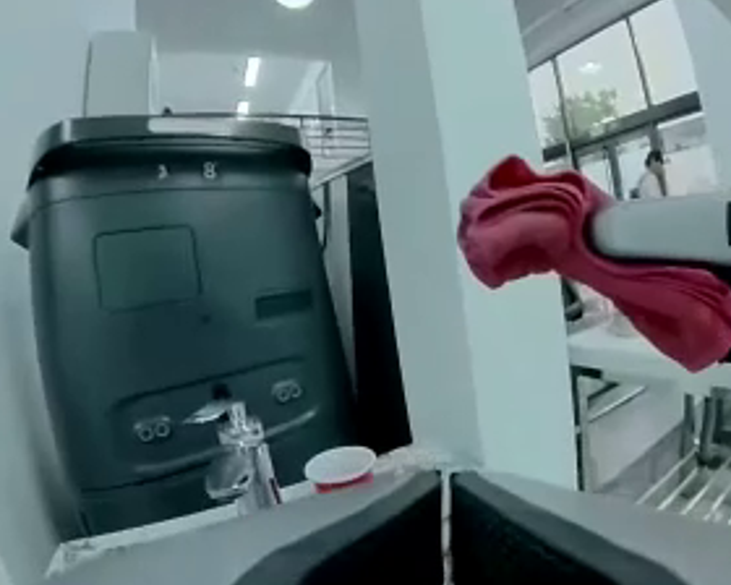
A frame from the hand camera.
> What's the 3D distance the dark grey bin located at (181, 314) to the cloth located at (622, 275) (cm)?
62.3 cm
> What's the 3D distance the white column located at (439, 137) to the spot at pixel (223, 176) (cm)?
37.6 cm
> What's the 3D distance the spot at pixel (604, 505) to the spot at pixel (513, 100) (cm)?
64.4 cm
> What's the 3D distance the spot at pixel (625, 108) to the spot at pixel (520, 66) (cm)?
560.9 cm
